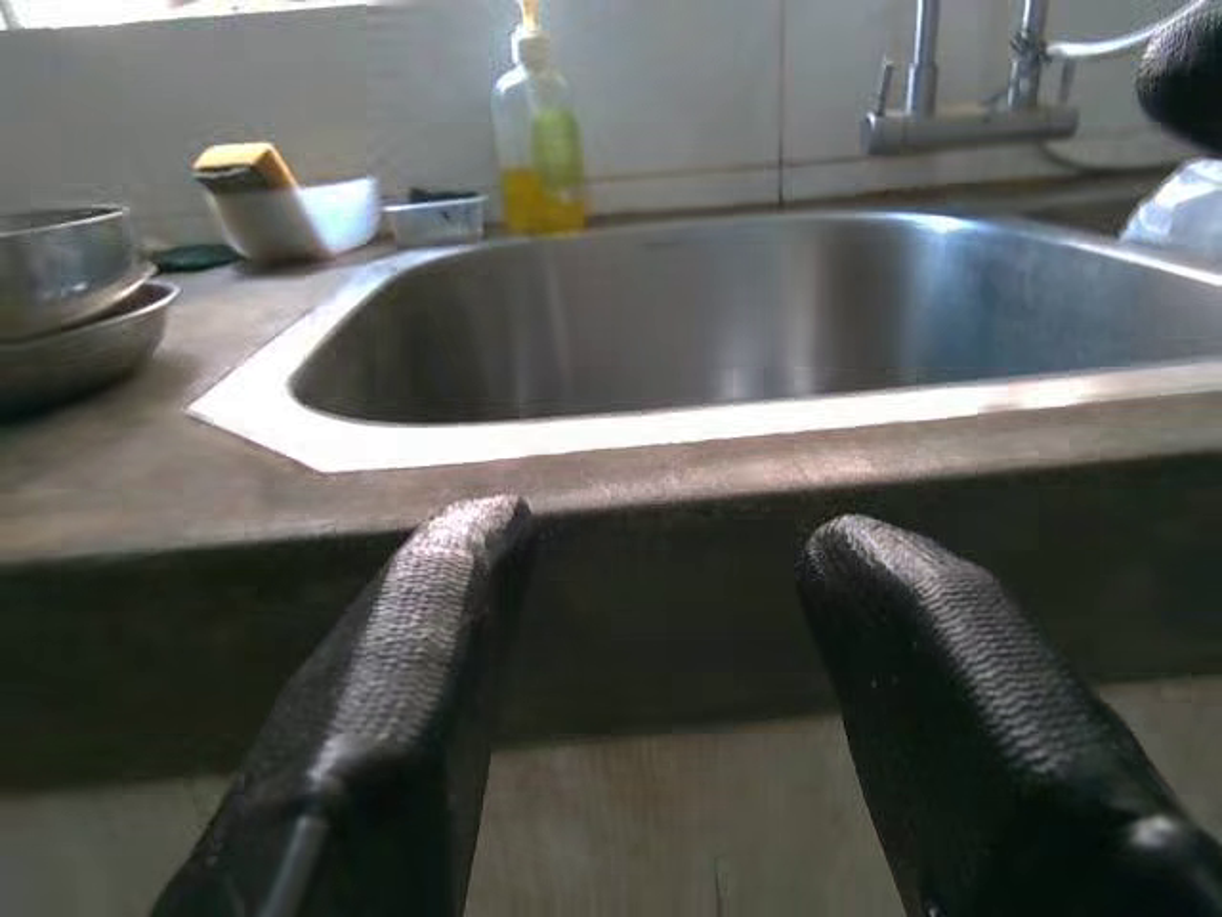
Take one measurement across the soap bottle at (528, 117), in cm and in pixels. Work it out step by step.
Actual span ~ 6.7 cm
Endpoints: (493, 121), (575, 114)
Span in the image = sqrt((575 - 493)**2 + (121 - 114)**2) = 82 px
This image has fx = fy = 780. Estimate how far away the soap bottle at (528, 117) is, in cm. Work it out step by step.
Depth = focal length * actual span / span in the image = 780 * 6.7 / 82 = 63.7 cm
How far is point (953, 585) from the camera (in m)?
0.07
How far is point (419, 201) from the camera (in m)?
0.66
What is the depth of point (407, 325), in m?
0.54
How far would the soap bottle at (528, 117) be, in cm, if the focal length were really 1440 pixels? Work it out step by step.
Depth = focal length * actual span / span in the image = 1440 * 6.7 / 82 = 117.7 cm
